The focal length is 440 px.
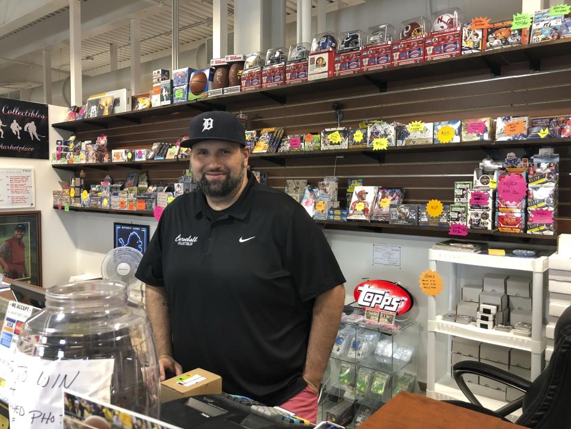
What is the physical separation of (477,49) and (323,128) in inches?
52.4

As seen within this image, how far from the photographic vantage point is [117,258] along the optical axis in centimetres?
422

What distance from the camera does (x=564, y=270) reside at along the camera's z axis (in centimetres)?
226

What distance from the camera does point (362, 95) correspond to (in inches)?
132

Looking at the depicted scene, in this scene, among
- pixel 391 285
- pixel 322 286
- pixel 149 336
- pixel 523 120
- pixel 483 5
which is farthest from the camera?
pixel 483 5

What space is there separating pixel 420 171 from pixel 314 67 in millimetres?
1073

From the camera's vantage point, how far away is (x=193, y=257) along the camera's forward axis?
181 centimetres

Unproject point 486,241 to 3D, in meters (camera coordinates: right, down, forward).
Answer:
(1.33, 0.17, 2.91)

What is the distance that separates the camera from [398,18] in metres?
4.45

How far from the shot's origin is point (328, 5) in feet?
20.5

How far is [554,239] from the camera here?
247cm

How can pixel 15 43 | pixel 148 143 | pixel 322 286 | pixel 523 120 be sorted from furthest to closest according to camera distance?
pixel 15 43 > pixel 148 143 > pixel 523 120 > pixel 322 286

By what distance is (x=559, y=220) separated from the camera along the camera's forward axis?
8.65 ft

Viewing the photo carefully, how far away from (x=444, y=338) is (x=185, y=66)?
664cm

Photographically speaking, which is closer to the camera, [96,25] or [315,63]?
[315,63]

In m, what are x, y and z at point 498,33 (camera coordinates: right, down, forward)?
(1.21, -1.03, 2.52)

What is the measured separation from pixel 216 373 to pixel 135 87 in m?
4.90

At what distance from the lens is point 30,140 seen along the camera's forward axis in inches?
209

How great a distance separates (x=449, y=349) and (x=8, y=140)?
5142 millimetres

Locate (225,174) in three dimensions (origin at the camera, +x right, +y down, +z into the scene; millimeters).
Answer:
(-249, -165, 1820)

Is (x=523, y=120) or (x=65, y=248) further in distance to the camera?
(x=65, y=248)

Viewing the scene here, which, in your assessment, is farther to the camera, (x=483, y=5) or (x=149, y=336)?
(x=483, y=5)

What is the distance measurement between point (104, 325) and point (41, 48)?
25.0ft
